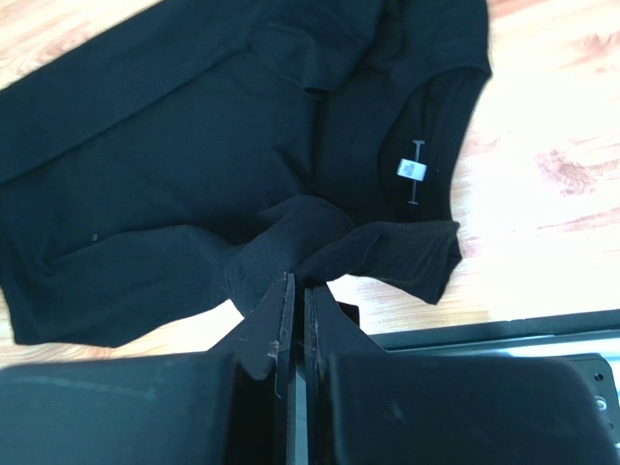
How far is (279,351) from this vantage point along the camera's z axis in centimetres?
7.9

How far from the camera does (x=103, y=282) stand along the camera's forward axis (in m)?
0.490

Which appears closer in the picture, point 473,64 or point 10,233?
point 473,64

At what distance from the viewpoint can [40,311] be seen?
53.3 centimetres

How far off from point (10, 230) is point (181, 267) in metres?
0.275

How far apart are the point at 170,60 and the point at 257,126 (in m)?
0.120

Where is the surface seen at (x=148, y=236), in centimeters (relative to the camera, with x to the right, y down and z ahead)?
(-17.9, 0.4, 45.8)

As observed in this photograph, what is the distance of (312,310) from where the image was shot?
0.105 metres

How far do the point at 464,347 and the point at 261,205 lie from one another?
8.93 inches

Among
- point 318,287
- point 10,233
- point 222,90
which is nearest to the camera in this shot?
point 318,287

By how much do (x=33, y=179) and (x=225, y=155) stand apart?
28.0 centimetres

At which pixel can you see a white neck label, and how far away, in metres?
[408, 170], 0.357 metres

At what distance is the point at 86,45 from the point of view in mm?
454

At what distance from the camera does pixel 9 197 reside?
1.745 ft

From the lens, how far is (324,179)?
38.6 centimetres

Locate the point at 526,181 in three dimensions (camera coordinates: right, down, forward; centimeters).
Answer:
(17.4, -4.1, 33.5)

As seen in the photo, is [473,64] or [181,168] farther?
[181,168]

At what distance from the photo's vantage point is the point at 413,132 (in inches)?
13.85
